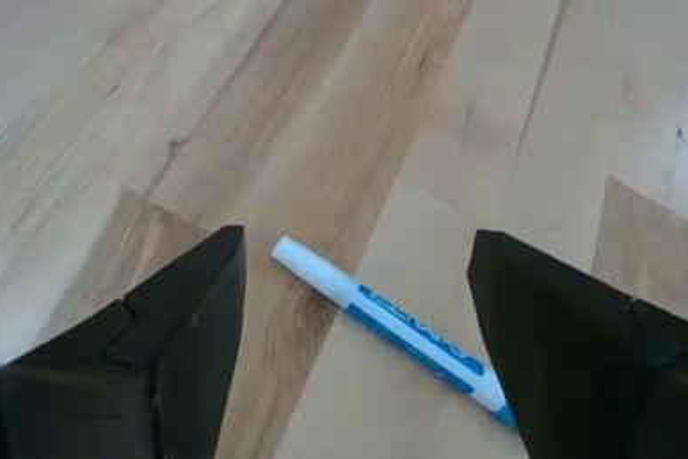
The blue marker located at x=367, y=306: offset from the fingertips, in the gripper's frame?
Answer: 0.3 in to the right, 2.2 in down and 2.5 in forward
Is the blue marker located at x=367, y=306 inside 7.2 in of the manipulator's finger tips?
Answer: yes
